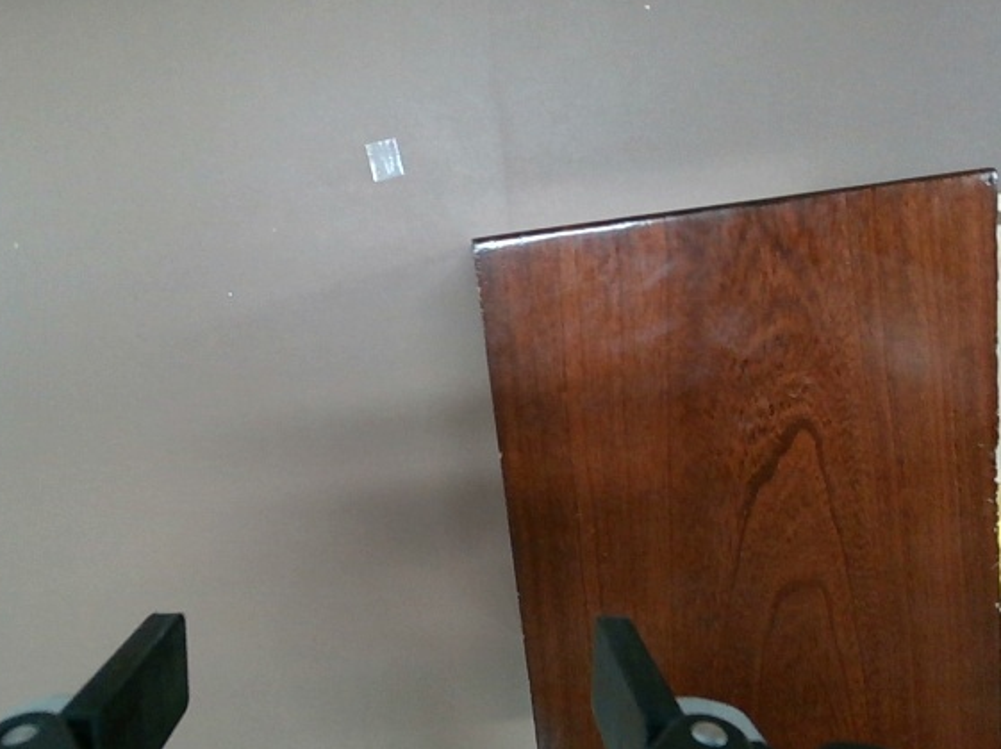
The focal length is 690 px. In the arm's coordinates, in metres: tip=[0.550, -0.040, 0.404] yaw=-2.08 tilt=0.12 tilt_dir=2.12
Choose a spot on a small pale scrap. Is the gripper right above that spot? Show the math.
Small pale scrap: at (384, 157)
Going straight down, the gripper lands at: (451, 353)
Gap right in the image ~ -0.051 m
Gap up in the image ~ 0.155 m
Image right, in the arm's axes = (cos(yaw), sin(yaw)) = (cos(-2.08), sin(-2.08)) = (-0.487, -0.873)
Image up, in the arm's axes = (-sin(yaw), cos(yaw)) = (0.873, -0.487)
Move = gap right * image right + gap up * image up = -0.051 * (-0.487, -0.873) + 0.155 * (0.873, -0.487) = (0.160, -0.031) m
New position = tip + move = (0.550, -0.040) + (0.160, -0.031) = (0.710, -0.071) m
Length of the move = sqrt(0.160**2 + (-0.031)**2) = 0.163 m
Lined up (within 0.02 m)? 0.163 >= 0.02, so no
